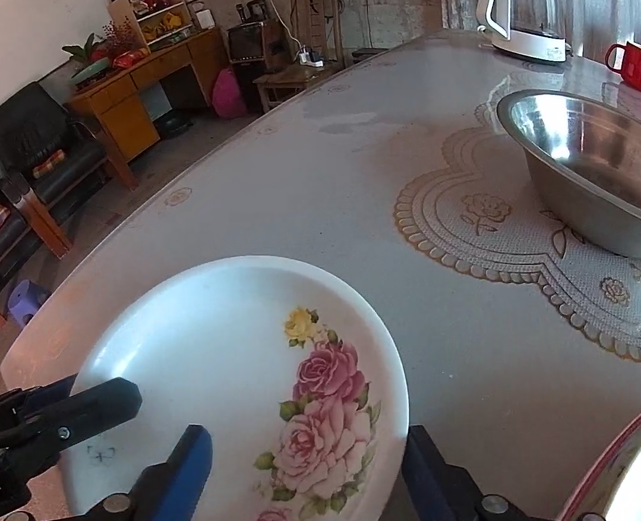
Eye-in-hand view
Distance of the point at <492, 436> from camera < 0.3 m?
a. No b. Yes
b
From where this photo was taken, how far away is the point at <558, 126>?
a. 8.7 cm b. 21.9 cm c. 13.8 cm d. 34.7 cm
b
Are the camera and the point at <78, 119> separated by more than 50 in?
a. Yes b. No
a
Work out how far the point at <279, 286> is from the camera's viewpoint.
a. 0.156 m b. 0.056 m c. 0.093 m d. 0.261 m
a
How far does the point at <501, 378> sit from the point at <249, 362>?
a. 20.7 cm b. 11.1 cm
b
